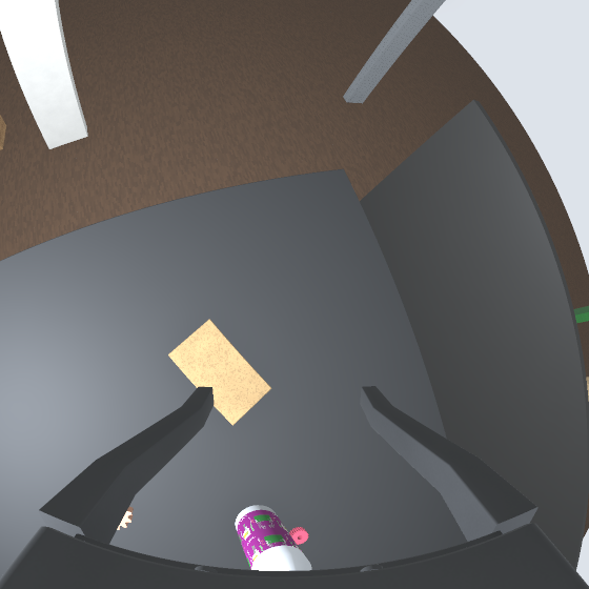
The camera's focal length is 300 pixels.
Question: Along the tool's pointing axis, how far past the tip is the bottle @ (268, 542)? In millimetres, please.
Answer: I'd say 64 millimetres.

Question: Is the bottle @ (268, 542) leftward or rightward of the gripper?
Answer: Left, that's it.

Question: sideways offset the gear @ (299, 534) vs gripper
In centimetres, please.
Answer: Should be 1.4 centimetres right.

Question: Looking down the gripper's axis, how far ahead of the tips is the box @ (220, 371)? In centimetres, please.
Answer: 18.3 centimetres from the fingertips.

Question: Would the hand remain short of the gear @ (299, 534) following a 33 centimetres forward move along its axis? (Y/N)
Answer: N

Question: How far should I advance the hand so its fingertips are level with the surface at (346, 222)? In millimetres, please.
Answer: Roughly 332 millimetres.

